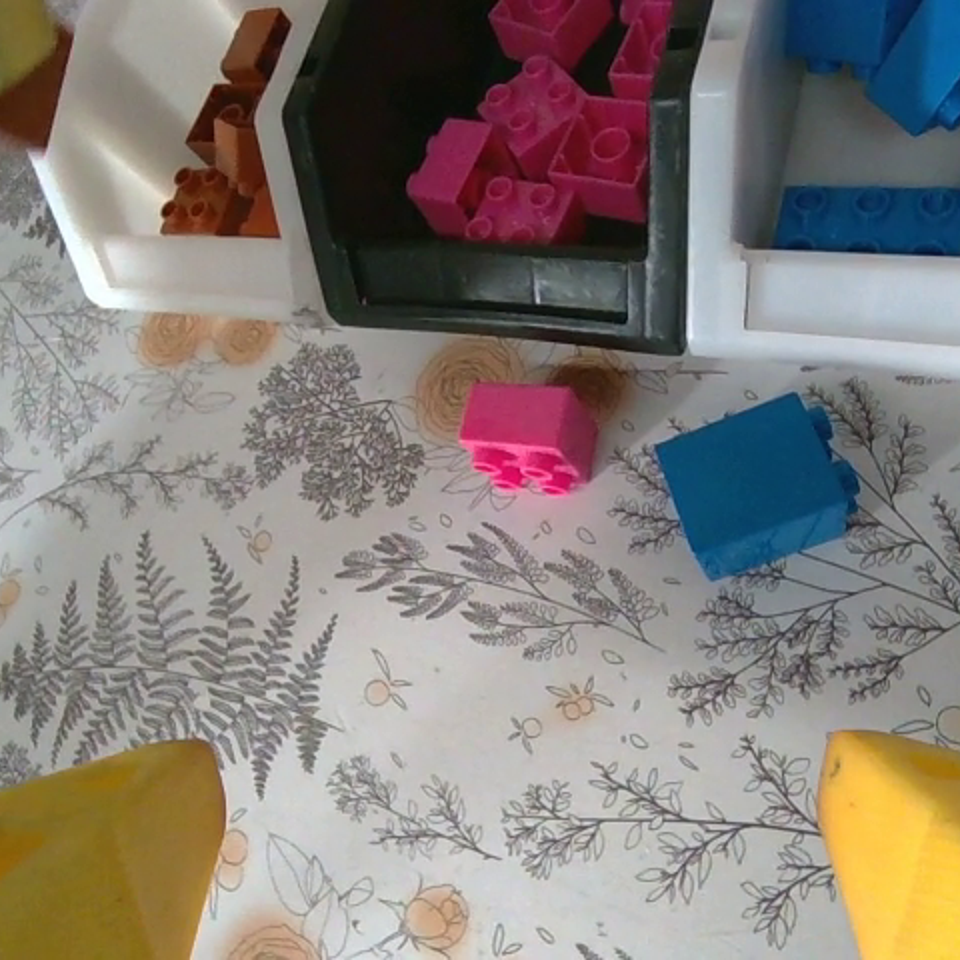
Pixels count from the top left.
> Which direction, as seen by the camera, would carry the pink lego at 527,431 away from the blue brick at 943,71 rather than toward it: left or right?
left
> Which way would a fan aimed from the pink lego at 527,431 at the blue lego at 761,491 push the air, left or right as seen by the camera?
right
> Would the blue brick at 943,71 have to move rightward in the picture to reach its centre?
no
